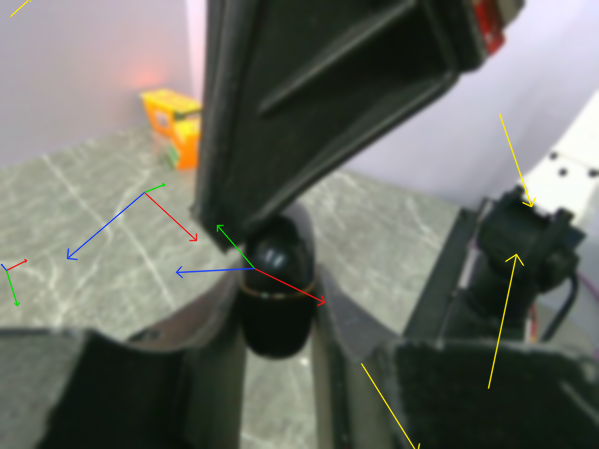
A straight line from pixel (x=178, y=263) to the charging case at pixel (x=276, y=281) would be 39.6 centimeters long.
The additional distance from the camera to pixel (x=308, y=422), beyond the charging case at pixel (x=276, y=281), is 21.3 centimeters.
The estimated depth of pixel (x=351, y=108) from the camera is 9.6 centimeters.
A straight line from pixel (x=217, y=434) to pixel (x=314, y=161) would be 7.0 centimeters long.
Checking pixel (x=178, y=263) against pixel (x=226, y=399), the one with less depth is pixel (x=226, y=399).
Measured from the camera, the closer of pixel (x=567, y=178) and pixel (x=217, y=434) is pixel (x=217, y=434).
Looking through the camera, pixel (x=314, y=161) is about 9.7 centimeters away.
